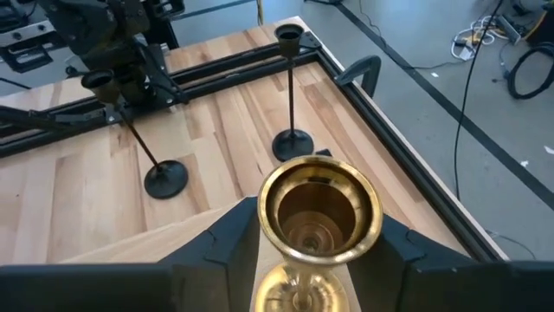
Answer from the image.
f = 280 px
Compared with the fingertips, the gold candle stick holder seen at (318, 212) sits off to the side by 0.3 cm to the right.
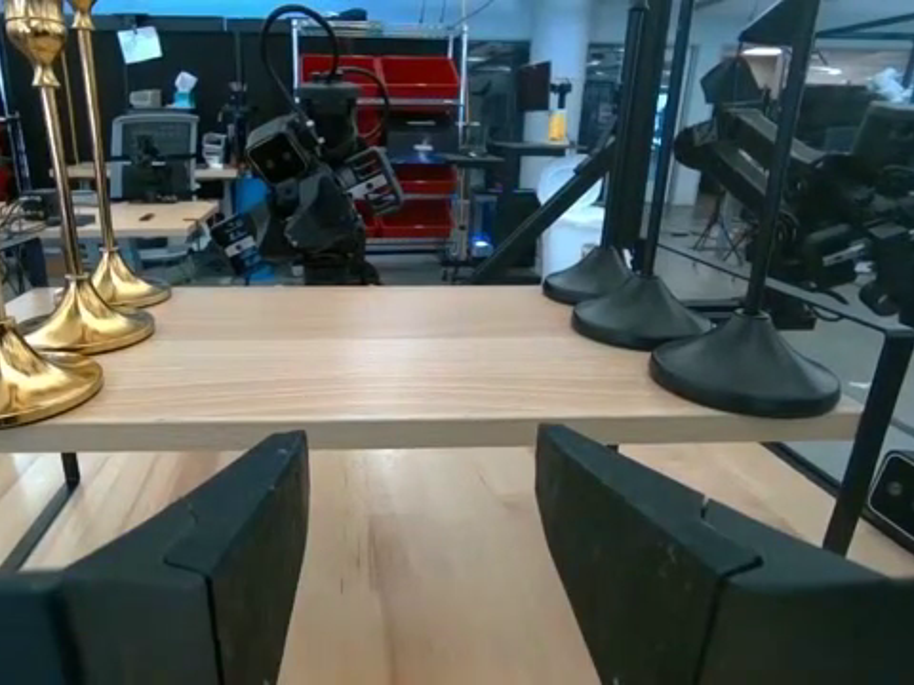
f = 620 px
Compared with the fingertips, the gold bases seen at (4, 381) sits off to the side by 14.1 cm to the left.
